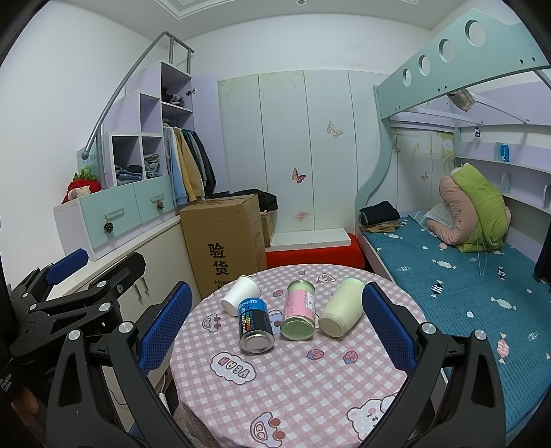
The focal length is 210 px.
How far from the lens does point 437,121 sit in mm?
1405

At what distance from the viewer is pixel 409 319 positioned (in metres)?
0.072

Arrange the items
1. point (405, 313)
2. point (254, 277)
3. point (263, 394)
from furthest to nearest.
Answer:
1. point (254, 277)
2. point (263, 394)
3. point (405, 313)

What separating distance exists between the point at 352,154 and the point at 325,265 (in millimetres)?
1353

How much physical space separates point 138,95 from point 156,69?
1.244ft

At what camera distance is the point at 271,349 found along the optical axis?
0.367 meters

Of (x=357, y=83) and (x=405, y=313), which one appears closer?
(x=405, y=313)

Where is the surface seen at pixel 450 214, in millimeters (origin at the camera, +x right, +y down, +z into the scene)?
(1304, -69, 1176)

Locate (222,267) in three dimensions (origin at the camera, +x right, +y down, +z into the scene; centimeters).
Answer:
(-33.2, 27.3, 130.5)

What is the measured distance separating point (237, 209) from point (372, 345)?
977 millimetres

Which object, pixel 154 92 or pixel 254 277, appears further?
pixel 154 92

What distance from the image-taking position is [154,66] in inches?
42.33

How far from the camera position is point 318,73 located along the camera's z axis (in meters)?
1.501

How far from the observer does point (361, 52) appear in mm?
1376

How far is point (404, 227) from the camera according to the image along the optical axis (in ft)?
5.111

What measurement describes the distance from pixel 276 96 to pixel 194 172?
37.83 inches

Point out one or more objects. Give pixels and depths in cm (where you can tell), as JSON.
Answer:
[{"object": "blue-black can", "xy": [256, 324], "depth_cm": 35.9}, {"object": "white board", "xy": [310, 238], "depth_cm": 172.2}, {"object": "blue cover", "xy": [465, 276]}, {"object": "tall cardboard box", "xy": [227, 245], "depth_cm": 124.9}, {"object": "pink checked cloth", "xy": [296, 389], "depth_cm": 26.9}, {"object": "white paper cup", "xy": [240, 295], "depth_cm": 47.8}]

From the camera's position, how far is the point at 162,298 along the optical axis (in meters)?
1.002
